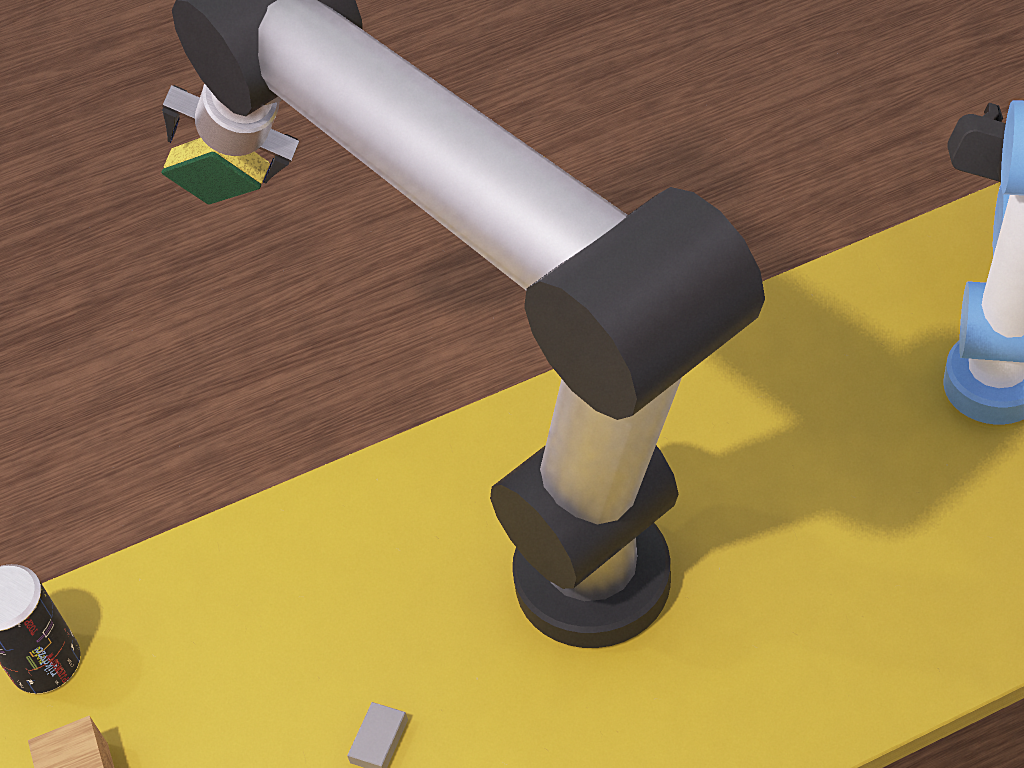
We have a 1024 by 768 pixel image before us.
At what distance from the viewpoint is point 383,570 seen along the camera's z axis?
1.515m

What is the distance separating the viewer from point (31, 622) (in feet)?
4.557

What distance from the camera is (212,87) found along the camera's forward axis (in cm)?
138.7

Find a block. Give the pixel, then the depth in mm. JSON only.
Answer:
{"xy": [377, 737], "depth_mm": 1392}

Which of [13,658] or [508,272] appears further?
[13,658]

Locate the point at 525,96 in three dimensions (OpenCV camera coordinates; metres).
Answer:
(0.024, -0.521, 2.946)

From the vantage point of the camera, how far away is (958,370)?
5.092 feet

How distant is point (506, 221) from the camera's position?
3.657 feet

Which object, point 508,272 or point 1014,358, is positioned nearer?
point 508,272

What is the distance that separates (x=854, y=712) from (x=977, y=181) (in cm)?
154.3

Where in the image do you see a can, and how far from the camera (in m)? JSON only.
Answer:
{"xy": [33, 634], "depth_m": 1.399}

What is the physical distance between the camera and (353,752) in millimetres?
1386

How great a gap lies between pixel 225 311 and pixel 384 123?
1.537 m

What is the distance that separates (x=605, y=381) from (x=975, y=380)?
61.7 centimetres

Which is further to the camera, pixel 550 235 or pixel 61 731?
pixel 61 731

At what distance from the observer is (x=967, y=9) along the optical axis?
2979mm

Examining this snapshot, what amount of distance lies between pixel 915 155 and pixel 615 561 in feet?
5.202

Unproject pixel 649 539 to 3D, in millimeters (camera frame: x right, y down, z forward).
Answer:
(124, 140, 1468)

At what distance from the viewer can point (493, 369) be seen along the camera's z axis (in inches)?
100.80
